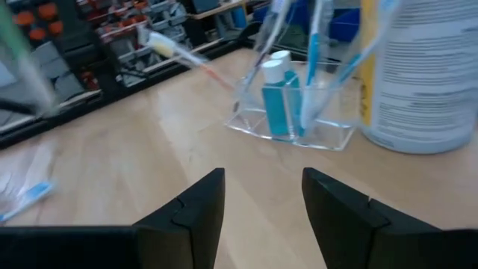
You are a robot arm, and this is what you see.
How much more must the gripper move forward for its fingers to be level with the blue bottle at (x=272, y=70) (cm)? 17.9
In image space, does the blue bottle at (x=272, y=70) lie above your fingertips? yes
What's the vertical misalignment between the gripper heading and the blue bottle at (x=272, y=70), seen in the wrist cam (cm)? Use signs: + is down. -2.9
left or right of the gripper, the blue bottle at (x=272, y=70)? right
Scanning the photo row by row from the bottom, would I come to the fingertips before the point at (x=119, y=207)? no
